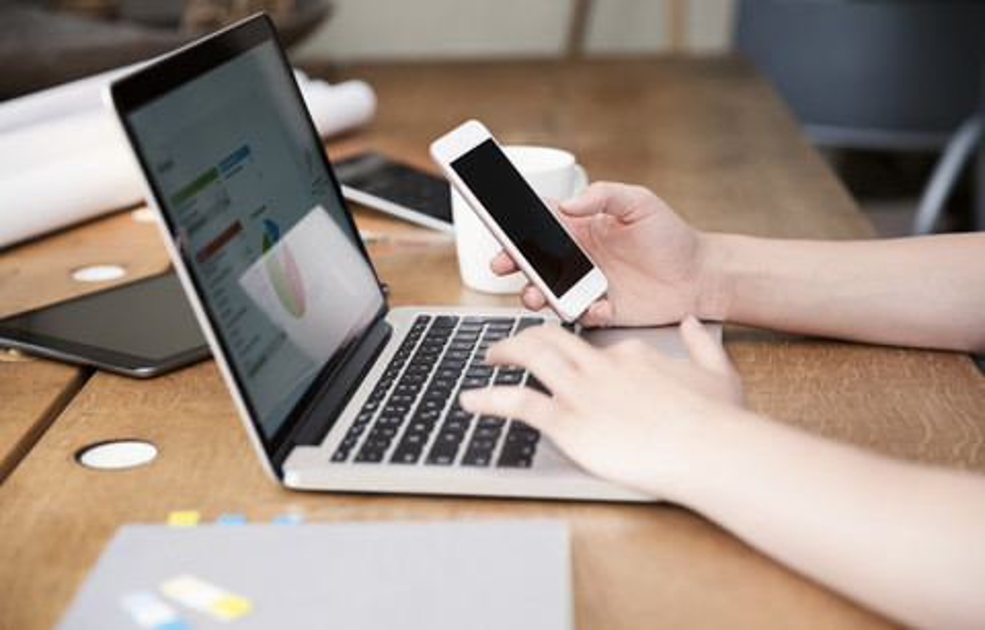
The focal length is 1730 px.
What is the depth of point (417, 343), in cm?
114.6
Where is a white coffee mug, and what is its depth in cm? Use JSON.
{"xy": [477, 237], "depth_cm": 128.0}
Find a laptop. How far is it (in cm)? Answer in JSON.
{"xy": [319, 294], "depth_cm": 108.5}
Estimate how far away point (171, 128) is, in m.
0.97
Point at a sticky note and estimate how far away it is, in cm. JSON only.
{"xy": [206, 598], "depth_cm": 87.2}
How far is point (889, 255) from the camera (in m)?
1.21
